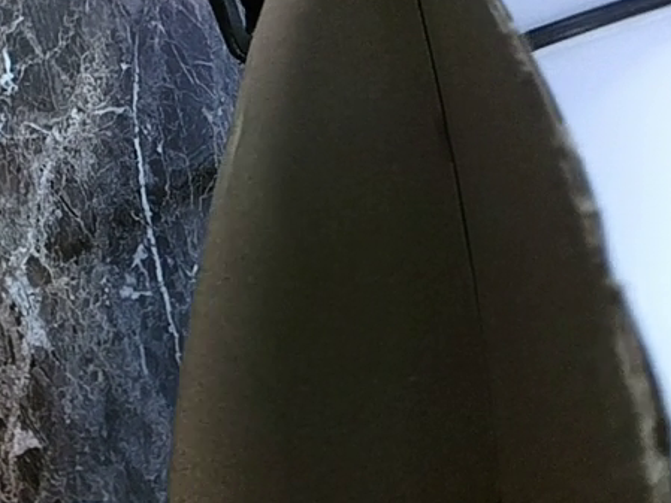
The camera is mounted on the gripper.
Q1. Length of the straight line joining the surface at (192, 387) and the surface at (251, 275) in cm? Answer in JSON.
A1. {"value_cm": 2.2}

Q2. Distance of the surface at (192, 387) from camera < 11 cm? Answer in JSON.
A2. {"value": true}

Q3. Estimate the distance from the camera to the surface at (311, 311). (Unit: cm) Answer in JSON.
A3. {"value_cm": 8.3}

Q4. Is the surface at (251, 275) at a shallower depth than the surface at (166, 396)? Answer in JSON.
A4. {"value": true}

